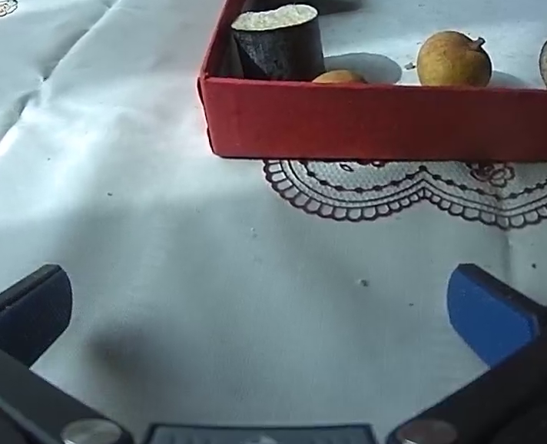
**Question:** What's the distance from my viewpoint to the surface at (314,175)? Give it in inches. Reply in plain English.
**Answer:** Maybe 8 inches.

**Question:** Please tell me the depth of the surface at (343,223) as seen from the camera. Give it in inches. Reply in plain English.
**Answer:** About 7 inches from the camera.

**Question:** Out of the surface at (193,378) and the shallow red box @ (530,126), which one is the farther away? Reply in plain English.
**Answer:** It's the shallow red box @ (530,126).

